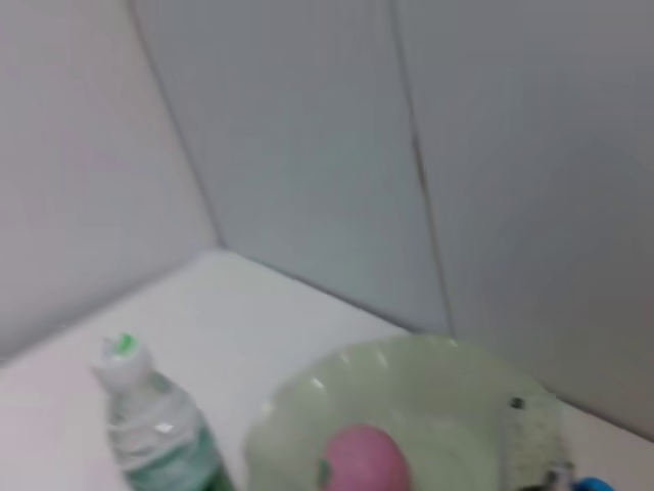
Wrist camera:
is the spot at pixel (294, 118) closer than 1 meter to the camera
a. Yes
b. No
a
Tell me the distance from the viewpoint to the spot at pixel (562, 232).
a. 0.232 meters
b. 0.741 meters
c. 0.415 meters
c
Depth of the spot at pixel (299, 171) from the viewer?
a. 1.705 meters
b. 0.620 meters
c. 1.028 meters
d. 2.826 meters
b
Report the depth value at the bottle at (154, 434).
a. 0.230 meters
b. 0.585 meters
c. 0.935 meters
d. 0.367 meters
d
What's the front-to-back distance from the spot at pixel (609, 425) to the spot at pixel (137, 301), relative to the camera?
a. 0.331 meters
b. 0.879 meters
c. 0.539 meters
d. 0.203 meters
a
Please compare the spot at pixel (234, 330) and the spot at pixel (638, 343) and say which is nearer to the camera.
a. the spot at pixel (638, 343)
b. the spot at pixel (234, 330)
a
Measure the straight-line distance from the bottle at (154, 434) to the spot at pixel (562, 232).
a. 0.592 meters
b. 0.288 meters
b
